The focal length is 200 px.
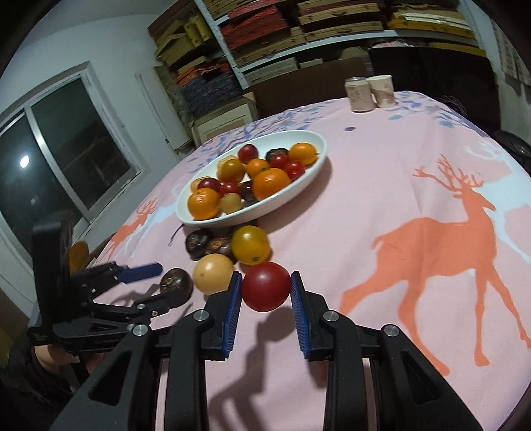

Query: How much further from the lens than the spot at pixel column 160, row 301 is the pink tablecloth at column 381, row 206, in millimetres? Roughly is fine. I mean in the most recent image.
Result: 25 millimetres.
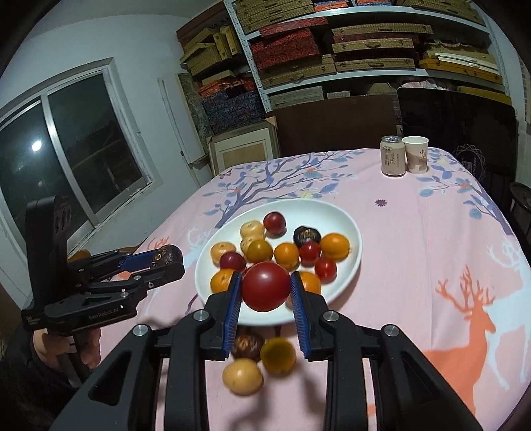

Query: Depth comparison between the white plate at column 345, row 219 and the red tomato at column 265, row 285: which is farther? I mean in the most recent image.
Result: The white plate.
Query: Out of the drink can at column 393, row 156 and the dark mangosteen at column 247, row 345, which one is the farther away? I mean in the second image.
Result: The drink can.
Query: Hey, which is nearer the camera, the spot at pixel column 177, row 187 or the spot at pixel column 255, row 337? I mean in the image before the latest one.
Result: The spot at pixel column 255, row 337.
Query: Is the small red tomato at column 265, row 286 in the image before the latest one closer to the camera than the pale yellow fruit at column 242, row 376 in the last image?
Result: Yes.
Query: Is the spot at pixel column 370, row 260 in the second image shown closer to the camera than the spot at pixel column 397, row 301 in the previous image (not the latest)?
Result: No.
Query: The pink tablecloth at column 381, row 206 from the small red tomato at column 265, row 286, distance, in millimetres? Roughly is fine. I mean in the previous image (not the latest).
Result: 147 millimetres.
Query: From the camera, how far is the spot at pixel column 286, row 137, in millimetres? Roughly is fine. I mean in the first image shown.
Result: 363 millimetres.
